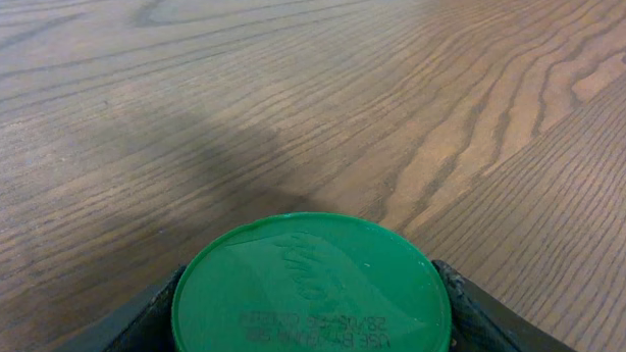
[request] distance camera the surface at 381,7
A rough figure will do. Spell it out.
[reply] Three hundred thirty-seven millimetres
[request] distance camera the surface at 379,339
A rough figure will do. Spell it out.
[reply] Sixty-eight millimetres
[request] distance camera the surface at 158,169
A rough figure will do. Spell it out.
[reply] One hundred ninety-five millimetres
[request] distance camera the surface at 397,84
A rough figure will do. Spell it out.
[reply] Two hundred seventy millimetres
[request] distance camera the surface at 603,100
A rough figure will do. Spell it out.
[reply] Two hundred ninety-three millimetres
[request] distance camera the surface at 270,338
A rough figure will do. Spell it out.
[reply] Sixty-eight millimetres
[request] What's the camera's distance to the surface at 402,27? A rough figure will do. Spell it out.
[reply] Three hundred twenty millimetres
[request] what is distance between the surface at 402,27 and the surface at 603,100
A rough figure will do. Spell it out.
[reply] One hundred eighty-seven millimetres
